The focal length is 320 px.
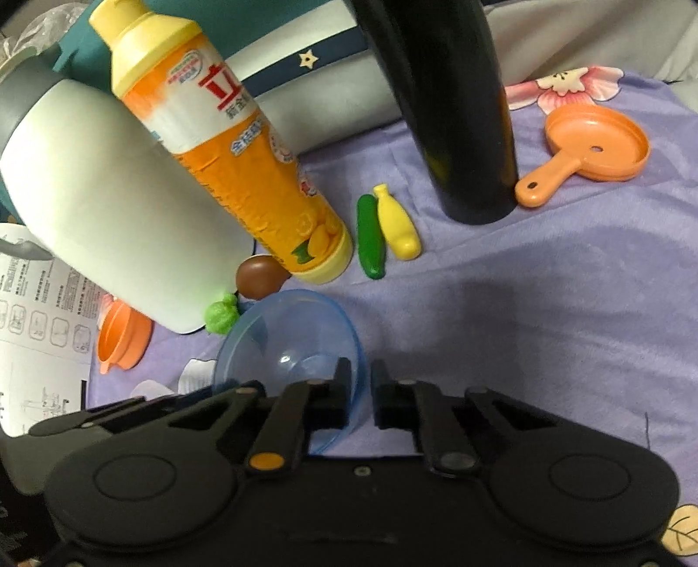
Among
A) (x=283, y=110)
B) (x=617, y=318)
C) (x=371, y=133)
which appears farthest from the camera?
(x=371, y=133)

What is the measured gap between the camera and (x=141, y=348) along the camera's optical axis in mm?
304

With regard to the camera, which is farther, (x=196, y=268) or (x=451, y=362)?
(x=196, y=268)

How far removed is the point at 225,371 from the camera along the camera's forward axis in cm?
16.9

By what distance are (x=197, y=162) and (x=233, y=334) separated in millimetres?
98

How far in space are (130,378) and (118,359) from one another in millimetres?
34

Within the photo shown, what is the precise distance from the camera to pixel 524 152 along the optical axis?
0.216 m

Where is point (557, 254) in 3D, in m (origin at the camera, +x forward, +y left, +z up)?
(0.174, -0.122, 0.021)

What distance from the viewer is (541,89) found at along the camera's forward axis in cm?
22.5

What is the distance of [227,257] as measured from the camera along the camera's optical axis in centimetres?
27.1

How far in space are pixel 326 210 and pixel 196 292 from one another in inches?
5.49

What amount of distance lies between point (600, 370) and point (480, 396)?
11.0cm

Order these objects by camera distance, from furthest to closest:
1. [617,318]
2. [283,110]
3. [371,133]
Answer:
[371,133], [283,110], [617,318]

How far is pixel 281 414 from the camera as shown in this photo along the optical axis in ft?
0.245

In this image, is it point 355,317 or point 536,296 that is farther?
point 355,317

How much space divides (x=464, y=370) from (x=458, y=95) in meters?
0.148

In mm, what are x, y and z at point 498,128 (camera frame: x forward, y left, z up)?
(156, -78, 90)

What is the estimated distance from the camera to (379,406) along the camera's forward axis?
95 millimetres

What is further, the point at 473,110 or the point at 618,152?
the point at 618,152

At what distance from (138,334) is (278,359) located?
238 millimetres

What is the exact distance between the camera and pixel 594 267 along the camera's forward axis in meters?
0.159

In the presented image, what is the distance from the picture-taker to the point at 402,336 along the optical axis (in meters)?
0.197

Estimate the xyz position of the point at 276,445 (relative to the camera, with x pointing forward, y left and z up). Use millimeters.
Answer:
(60, 18, -33)
